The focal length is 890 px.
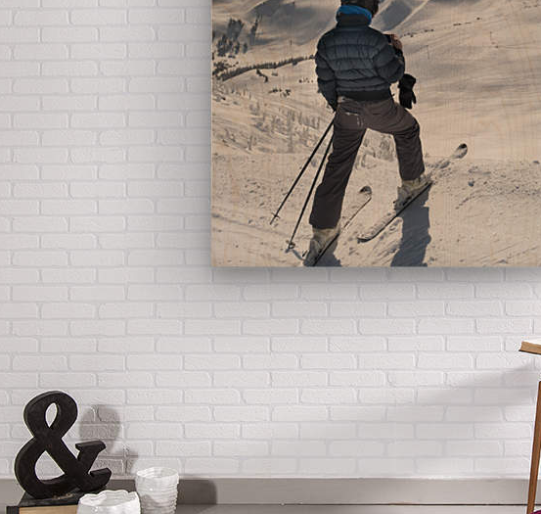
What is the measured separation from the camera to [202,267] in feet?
11.3

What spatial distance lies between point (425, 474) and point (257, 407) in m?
0.68

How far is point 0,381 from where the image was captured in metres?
3.54

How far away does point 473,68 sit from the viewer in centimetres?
326

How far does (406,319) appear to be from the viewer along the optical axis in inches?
134

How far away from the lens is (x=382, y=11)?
328 cm

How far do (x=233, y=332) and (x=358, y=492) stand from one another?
768 millimetres

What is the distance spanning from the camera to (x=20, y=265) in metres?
3.51

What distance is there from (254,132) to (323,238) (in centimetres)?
47

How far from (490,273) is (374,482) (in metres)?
0.90

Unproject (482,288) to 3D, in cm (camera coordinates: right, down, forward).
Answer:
(81, 12, 337)

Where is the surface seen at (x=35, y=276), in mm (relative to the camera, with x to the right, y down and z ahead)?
(-894, 72, 3509)

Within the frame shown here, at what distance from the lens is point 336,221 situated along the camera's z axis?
3.33 meters

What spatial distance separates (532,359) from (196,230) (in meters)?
1.38

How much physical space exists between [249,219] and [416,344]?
0.79 metres

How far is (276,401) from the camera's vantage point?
11.3ft

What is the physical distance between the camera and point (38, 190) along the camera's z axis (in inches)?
137

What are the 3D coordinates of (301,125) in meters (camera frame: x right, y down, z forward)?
(0.12, -0.49, 3.32)
